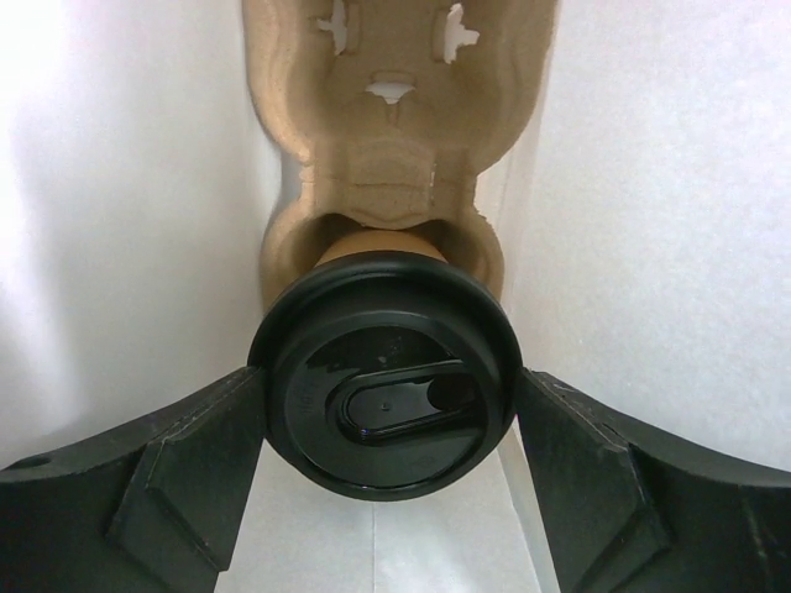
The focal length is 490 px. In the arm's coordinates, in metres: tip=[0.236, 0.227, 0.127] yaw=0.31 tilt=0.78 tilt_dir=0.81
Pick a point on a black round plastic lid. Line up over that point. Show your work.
Black round plastic lid: at (384, 395)
Where the gripper would land: (383, 356)
Gap right in the image ≈ -0.007 m
Gap up in the image ≈ -0.005 m
Image right, in the arm's axes = (cos(yaw), sin(yaw)) = (cos(0.31), sin(0.31)) = (0.952, 0.305)
Image up, in the arm's axes = (-sin(yaw), cos(yaw)) = (-0.305, 0.952)
Move = gap right × image right + gap up × image up = -0.007 × (0.952, 0.305) + (-0.005) × (-0.305, 0.952) = (-0.005, -0.007) m
Target = tip + move = (0.236, 0.227) + (-0.005, -0.007) = (0.231, 0.220) m
Length of the move = √((-0.005)² + (-0.007)²) = 0.009 m
Lined up before moving (within 0.02 m)? 0.009 < 0.02, so yes
